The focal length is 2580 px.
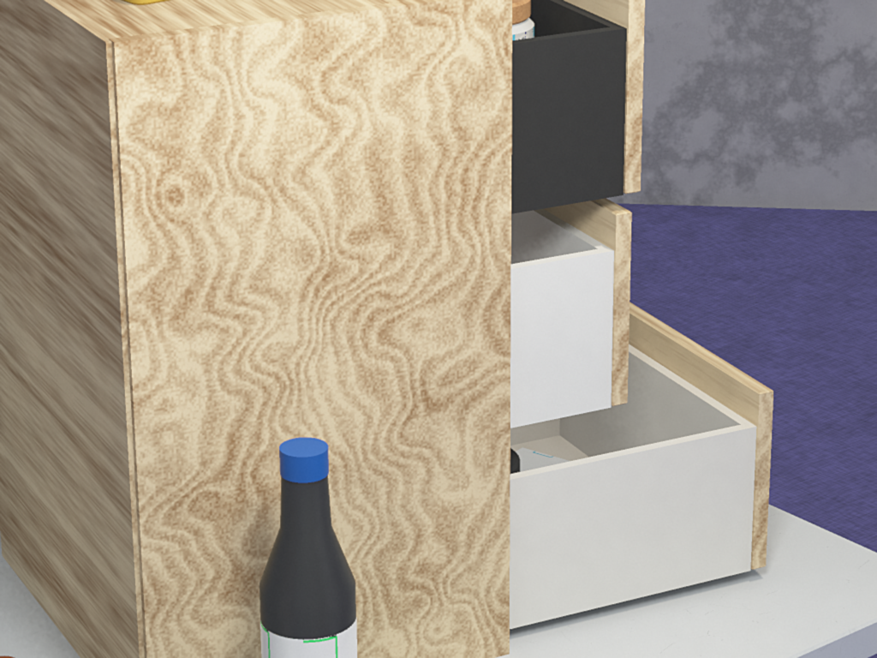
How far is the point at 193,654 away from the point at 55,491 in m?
0.178

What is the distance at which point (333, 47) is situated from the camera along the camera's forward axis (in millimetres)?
1590

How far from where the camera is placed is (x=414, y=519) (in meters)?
1.733

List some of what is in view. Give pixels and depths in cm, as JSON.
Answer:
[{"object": "bottle", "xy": [307, 565], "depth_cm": 157.6}]

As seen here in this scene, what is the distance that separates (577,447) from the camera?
2104mm

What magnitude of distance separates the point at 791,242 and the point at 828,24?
0.392 m

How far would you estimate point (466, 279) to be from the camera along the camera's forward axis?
1.689m

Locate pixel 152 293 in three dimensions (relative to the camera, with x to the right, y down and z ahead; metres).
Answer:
(-0.176, -0.022, 1.589)

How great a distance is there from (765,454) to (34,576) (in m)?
0.539

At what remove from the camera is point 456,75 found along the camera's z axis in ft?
5.368

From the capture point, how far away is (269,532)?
1.684m

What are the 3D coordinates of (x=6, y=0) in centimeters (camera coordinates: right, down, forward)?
(-28.4, -21.6, 169.9)

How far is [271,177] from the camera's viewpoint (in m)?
1.600

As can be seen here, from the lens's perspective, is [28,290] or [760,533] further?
[760,533]

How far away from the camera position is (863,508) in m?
3.479

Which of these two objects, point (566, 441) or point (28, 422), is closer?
point (28, 422)

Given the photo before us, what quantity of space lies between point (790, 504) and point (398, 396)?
6.158ft

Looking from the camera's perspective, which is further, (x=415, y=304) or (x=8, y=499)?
(x=8, y=499)
